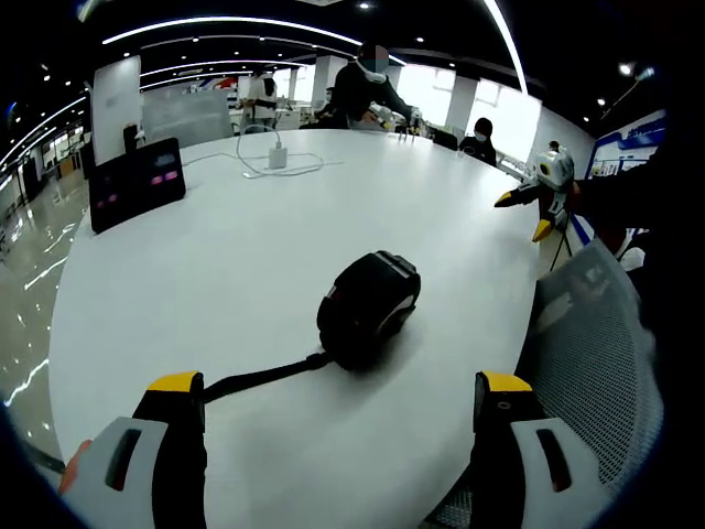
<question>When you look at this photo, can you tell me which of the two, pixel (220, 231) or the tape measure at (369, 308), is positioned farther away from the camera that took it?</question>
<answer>pixel (220, 231)</answer>
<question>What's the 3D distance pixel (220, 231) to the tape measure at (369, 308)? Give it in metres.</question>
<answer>Looks like 0.271 m.</answer>
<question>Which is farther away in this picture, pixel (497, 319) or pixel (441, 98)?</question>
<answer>Pixel (441, 98) sits farther back.</answer>
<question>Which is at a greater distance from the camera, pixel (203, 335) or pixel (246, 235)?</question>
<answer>It's pixel (246, 235).</answer>
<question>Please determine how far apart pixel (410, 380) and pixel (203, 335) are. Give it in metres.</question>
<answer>That's roughly 0.197 m.</answer>
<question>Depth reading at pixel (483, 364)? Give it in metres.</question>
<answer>0.206 m.</answer>
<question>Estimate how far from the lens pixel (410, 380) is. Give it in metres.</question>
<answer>About 0.187 m.</answer>
